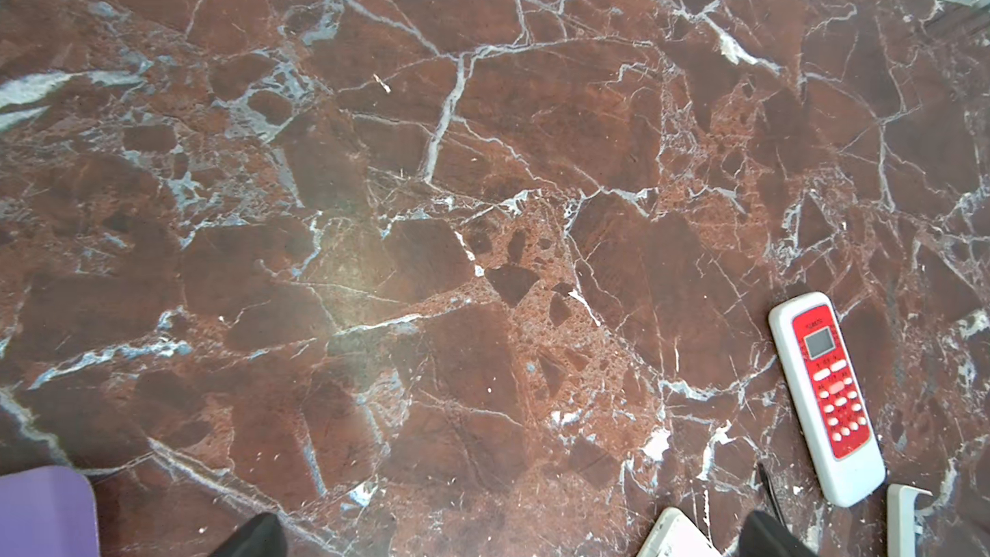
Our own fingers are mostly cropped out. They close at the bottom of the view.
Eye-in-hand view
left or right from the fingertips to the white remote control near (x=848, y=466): Right
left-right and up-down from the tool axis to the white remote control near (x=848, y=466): 0.235 meters to the right, then 0.163 meters down
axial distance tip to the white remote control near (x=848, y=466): 0.165 meters
